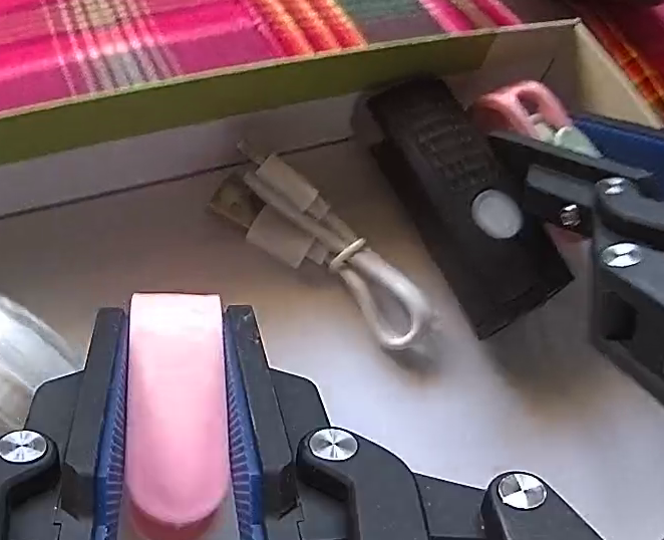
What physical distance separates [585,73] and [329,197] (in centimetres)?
9.3

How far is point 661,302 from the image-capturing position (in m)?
0.089

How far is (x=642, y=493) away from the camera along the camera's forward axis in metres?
0.147

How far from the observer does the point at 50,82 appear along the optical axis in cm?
15.4

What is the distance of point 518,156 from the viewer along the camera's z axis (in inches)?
5.80

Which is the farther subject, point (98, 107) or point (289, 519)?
point (98, 107)

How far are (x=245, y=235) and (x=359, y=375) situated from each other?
43mm

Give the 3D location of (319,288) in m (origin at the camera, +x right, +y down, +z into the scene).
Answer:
(-0.003, 0.004, 0.148)

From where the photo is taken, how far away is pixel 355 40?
0.641 ft

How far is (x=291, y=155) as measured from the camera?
0.162 meters

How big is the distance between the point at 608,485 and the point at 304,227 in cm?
10.6

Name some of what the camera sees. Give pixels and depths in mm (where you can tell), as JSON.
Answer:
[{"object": "black remote", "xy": [458, 190], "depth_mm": 145}, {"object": "pink bar", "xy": [175, 406], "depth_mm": 100}, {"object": "white cable", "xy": [333, 255]}]

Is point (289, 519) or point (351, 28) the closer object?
point (289, 519)

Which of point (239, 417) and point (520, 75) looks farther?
point (520, 75)

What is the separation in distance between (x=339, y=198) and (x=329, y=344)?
4.0cm

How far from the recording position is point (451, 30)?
0.211 m

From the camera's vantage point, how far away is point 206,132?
139mm

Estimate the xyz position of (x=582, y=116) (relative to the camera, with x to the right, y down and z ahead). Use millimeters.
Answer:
(73, -39, 162)
